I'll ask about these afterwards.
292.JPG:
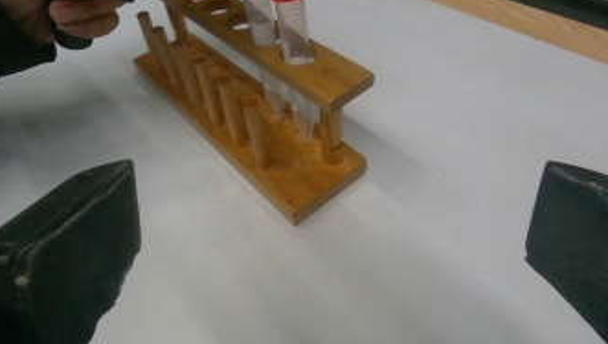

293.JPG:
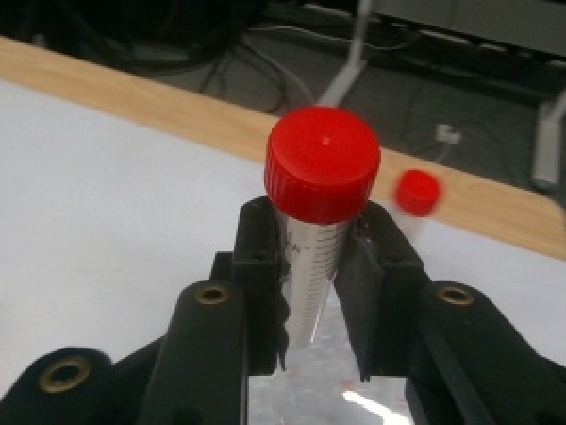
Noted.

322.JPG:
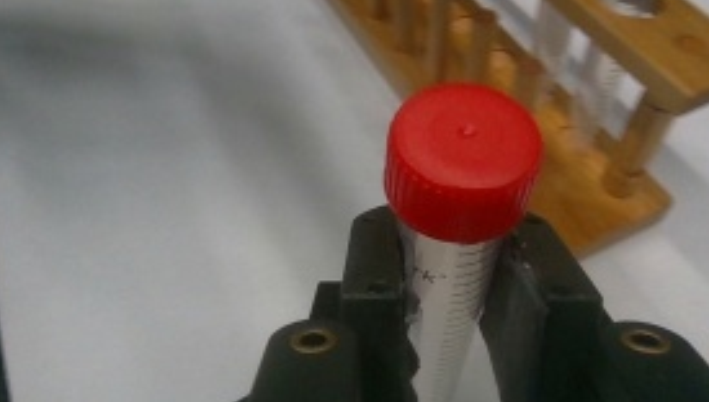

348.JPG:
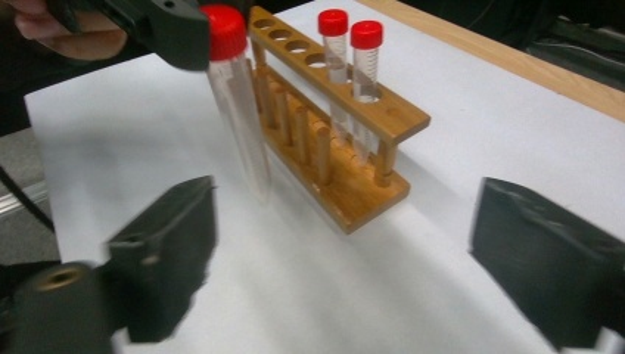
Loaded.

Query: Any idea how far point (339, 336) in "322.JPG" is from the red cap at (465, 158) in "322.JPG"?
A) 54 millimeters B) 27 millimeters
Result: B
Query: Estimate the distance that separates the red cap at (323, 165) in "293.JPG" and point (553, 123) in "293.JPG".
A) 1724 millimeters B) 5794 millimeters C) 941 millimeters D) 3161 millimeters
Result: A
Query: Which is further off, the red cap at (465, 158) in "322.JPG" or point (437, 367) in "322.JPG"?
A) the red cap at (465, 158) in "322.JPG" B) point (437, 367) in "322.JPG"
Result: B
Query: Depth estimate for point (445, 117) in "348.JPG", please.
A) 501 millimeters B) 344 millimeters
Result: B
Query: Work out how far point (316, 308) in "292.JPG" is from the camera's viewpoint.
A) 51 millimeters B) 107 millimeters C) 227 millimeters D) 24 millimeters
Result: C
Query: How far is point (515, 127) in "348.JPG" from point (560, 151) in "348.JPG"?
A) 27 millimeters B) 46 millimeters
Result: B
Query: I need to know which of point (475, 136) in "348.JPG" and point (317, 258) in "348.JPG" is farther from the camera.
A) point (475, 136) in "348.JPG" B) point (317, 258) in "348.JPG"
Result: A
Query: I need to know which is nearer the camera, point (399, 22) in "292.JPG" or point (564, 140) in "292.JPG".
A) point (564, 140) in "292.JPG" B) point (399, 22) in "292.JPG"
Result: A
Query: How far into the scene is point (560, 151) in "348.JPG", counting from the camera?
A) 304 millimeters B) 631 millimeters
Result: A
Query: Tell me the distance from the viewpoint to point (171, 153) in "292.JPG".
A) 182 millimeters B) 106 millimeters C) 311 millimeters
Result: C
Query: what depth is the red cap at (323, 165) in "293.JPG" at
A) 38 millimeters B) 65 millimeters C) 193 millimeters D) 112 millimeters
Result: B
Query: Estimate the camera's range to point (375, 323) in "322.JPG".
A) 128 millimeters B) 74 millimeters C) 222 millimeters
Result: B
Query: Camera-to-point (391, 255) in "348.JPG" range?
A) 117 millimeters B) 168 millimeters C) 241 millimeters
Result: C
